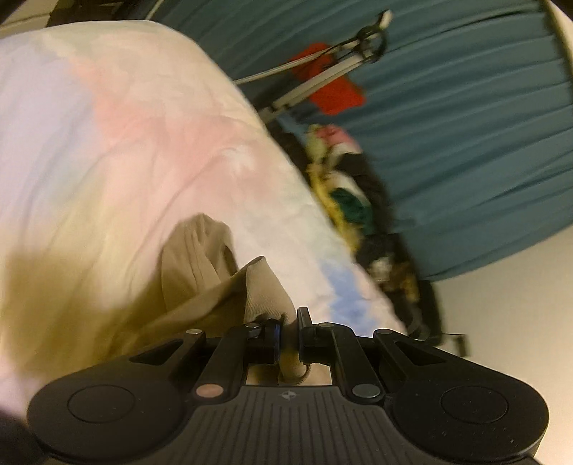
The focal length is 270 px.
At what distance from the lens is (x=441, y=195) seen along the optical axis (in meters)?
1.461

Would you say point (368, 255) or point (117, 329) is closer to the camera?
point (117, 329)

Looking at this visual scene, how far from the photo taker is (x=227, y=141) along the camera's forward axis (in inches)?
16.06

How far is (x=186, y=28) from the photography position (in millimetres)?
1118

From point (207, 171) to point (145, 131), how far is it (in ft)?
0.350

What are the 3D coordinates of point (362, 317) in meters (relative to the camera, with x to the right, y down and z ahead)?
(0.179, 0.162, 0.618)

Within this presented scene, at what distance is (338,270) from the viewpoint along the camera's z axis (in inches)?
22.95

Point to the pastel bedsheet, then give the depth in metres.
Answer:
[125,143], 0.251 metres

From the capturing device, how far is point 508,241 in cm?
154.4

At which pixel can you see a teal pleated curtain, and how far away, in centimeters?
(466, 125), 120.3 centimeters

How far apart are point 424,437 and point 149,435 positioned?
5.8 centimetres

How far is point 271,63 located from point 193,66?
1129 mm

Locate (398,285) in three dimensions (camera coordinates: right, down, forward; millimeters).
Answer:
(605, 193, 1388)

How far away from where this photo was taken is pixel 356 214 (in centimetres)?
123.1

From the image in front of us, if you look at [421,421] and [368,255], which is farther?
[368,255]

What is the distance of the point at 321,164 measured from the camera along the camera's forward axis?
125.3cm

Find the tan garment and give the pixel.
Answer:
[201, 272]

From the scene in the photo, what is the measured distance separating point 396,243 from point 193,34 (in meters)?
1.902

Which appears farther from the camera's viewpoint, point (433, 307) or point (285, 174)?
point (433, 307)

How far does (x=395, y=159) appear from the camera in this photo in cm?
147.0
